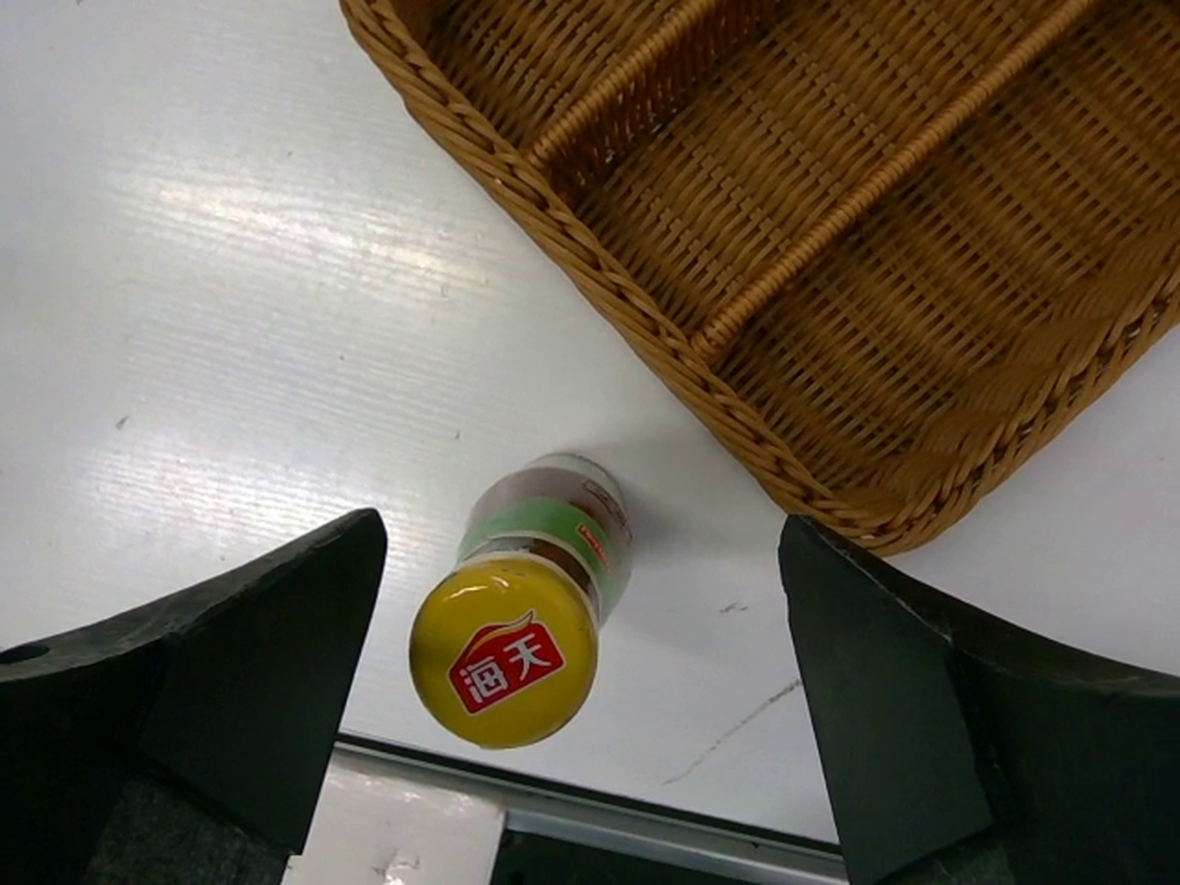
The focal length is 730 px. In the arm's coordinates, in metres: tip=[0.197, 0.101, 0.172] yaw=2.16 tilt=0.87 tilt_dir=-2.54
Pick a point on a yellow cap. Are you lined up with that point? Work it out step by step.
Yellow cap: at (506, 635)
Where the gripper would land if lowered straight down: (585, 517)
Error right in the picture ≈ -0.011 m
Error up in the picture ≈ -0.016 m
Picture right, in the arm's axes = (cos(yaw), sin(yaw)) = (cos(2.16), sin(2.16)) = (-0.556, 0.831)
Picture up, in the arm's axes = (-sin(yaw), cos(yaw)) = (-0.831, -0.556)
Move = error right × picture right + error up × picture up = -0.011 × (-0.556, 0.831) + (-0.016) × (-0.831, -0.556) = (0.019, 0.000) m
Target = tip + move = (0.197, 0.101) + (0.019, 0.000) = (0.216, 0.101) m
Distance to move = √(0.019² + 0.000²) = 0.019 m
Lined up (within 0.02 m)? 0.019 < 0.02, so yes
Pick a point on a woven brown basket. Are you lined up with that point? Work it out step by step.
Woven brown basket: at (878, 225)
Where the gripper would land if lowered straight down: (585, 517)
Error right in the picture ≈ 0.114 m
Error up in the picture ≈ 0.106 m
Picture right, in the arm's axes = (cos(yaw), sin(yaw)) = (cos(2.16), sin(2.16)) = (-0.556, 0.831)
Picture up, in the arm's axes = (-sin(yaw), cos(yaw)) = (-0.831, -0.556)
Move = error right × picture right + error up × picture up = 0.114 × (-0.556, 0.831) + 0.106 × (-0.831, -0.556) = (-0.151, 0.036) m
Target = tip + move = (0.197, 0.101) + (-0.151, 0.036) = (0.046, 0.137) m
Distance to move = √((-0.151)² + 0.036²) = 0.155 m
Lined up (within 0.02 m)? 0.155 ≥ 0.02, so no
